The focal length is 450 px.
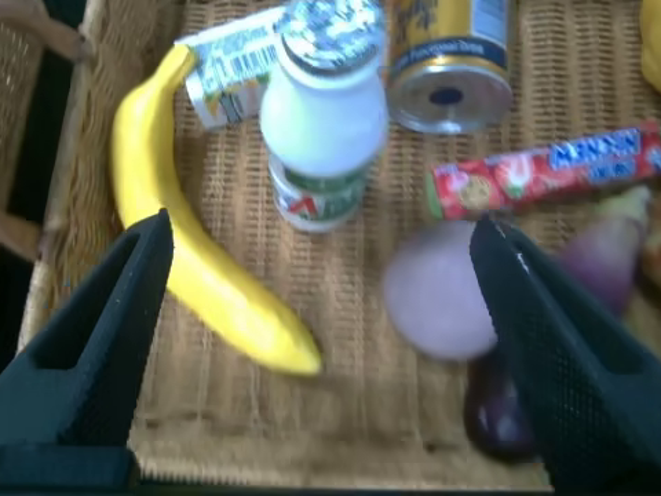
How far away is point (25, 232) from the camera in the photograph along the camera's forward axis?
18.7 centimetres

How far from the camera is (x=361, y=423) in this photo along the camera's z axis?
0.241 m

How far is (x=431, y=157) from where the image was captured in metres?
0.280

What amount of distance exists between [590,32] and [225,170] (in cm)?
24.8

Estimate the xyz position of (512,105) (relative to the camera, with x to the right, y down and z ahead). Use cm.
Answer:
(11.2, -8.8, 29.0)

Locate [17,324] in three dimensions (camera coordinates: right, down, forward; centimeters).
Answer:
(-19.0, 4.6, 25.2)

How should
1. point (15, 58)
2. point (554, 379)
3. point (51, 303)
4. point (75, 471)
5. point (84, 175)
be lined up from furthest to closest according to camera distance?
point (15, 58), point (84, 175), point (51, 303), point (554, 379), point (75, 471)

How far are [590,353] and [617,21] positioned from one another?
0.301m

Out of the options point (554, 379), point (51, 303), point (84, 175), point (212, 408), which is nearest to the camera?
point (554, 379)

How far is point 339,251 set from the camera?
26.3cm

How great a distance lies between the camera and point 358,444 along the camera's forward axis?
0.233 metres

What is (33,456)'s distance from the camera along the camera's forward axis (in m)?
0.062

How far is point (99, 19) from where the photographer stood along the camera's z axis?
9.02 inches

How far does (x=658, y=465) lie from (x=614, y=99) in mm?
282

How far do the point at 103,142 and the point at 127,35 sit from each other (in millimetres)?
72

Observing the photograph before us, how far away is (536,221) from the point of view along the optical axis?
27.3 centimetres

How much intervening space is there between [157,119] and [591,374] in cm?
22.8

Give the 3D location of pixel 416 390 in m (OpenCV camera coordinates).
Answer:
(0.046, 0.077, 0.245)

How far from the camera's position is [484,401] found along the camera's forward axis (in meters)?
0.210

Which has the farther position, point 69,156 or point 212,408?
point 212,408

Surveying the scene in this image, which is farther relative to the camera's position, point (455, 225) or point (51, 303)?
point (455, 225)

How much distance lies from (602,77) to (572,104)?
26mm

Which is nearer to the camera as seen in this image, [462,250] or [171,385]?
[462,250]
